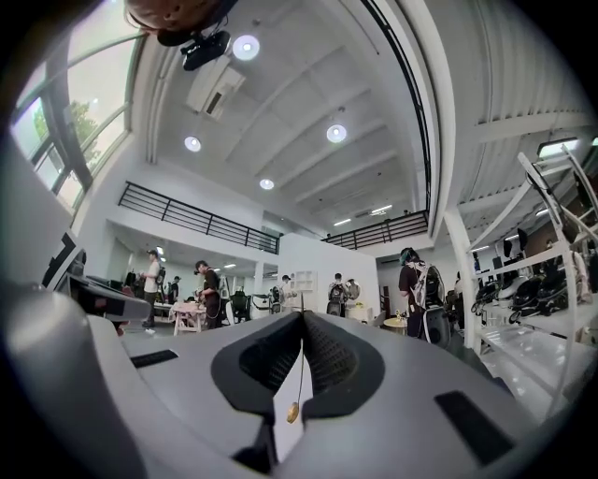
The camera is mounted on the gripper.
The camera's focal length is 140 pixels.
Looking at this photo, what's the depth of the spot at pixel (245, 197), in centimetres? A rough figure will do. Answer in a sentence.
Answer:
The camera sees the spot at pixel (245, 197) at a depth of 626 centimetres.
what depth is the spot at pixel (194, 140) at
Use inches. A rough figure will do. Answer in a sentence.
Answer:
The range from the camera to the spot at pixel (194, 140) is 132 inches.
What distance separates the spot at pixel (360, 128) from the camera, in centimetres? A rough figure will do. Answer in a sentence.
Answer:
The spot at pixel (360, 128) is at a depth of 440 centimetres.
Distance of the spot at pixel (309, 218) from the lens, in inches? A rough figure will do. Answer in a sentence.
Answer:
In this image, the depth of the spot at pixel (309, 218) is roughly 372 inches.
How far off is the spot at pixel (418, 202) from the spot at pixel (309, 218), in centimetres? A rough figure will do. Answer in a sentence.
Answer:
Measured in 3D, the distance from the spot at pixel (309, 218) to the spot at pixel (418, 202) is 663 centimetres.
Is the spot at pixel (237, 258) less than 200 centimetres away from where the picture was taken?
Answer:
No.
